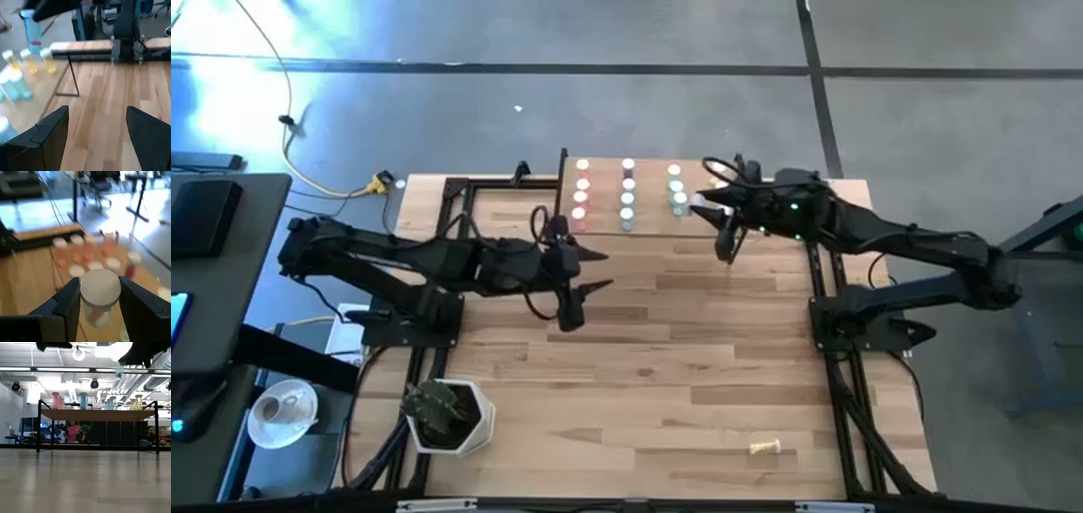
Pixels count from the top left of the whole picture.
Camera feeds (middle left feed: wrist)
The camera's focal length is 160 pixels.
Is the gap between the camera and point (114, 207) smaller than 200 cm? No
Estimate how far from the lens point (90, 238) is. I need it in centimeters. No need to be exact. Point (90, 238) sits about 36 cm away.
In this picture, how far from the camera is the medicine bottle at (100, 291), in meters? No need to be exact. Estimated at 0.09 m.
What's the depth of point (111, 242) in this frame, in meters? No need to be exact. Estimated at 0.40 m.
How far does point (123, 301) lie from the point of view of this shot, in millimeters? About 90 mm.
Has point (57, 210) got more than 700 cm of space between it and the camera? No
